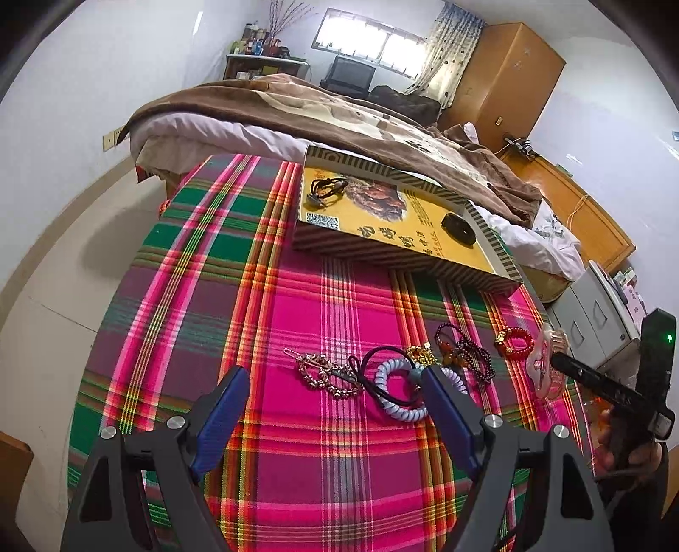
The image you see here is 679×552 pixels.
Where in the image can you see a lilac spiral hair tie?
[403,391]

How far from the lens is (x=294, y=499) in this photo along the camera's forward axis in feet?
0.389

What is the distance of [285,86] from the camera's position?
848 millimetres

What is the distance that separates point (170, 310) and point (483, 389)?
0.932ft

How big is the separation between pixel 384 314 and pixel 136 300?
0.215 meters

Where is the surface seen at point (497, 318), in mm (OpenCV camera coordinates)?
(209, 28, 292)

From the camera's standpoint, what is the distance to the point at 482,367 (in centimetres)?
23.2

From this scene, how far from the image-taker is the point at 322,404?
165mm

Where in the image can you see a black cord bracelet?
(327, 189)

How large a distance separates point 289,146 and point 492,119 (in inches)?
80.23

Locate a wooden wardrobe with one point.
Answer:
(509, 77)

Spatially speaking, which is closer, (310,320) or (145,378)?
(145,378)

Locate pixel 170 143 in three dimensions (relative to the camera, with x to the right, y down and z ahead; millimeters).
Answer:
(-444, -410, 502)

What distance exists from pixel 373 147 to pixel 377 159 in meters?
0.116

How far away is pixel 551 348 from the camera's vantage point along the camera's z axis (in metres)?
0.210

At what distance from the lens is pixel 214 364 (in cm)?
15.8

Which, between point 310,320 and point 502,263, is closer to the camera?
point 310,320

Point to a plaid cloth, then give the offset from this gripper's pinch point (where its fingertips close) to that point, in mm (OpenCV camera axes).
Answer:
(297, 319), offset (-30, -18, 73)

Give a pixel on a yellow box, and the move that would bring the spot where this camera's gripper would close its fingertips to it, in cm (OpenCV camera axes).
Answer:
[382,221], offset (6.1, -13.5, 20.0)

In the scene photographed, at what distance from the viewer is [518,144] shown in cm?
147.0

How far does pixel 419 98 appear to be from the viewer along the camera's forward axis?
194.9 cm

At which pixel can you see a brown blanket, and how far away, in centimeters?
[340, 115], 89.6 centimeters

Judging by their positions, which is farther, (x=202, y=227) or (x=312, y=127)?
(x=312, y=127)
